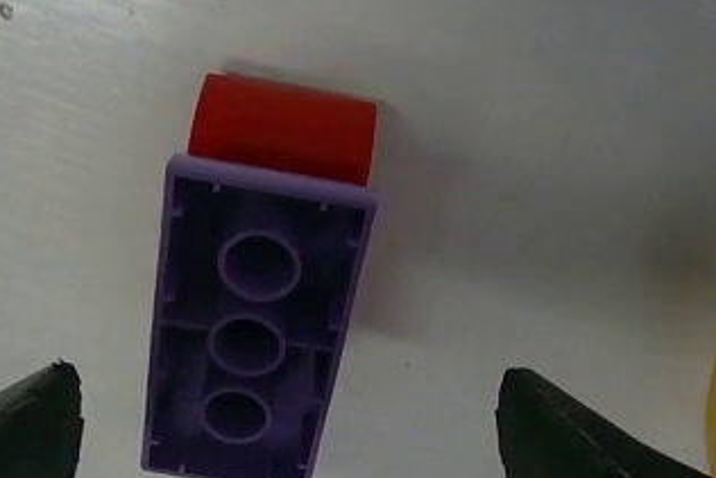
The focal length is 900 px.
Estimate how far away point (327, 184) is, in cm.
13.3
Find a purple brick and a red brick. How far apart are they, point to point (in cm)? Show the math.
Purple brick: pixel (250, 322), depth ~ 14.7 cm
Red brick: pixel (286, 127), depth ~ 15.0 cm
Difference across the image ~ 3.3 cm
Depth difference = 15.0 - 14.7 = 0.3 cm
Straight-line distance = sqrt(difference across the image**2 + depth difference**2) = sqrt(3.3**2 + 0.3**2) = 3.3 cm
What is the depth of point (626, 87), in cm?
16.0
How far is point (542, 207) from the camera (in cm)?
17.5
